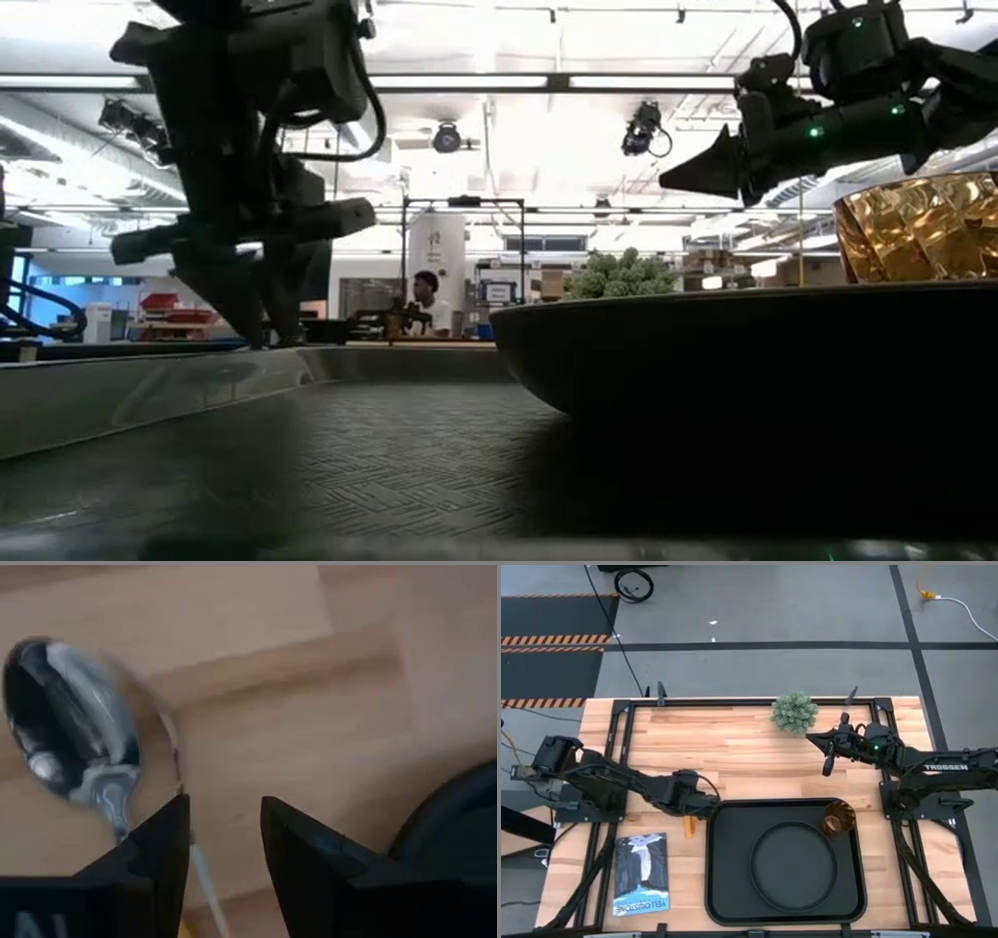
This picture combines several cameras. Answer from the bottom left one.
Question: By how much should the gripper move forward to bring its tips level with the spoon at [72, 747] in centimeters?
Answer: 1.5

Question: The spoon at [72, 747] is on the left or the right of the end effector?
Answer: left

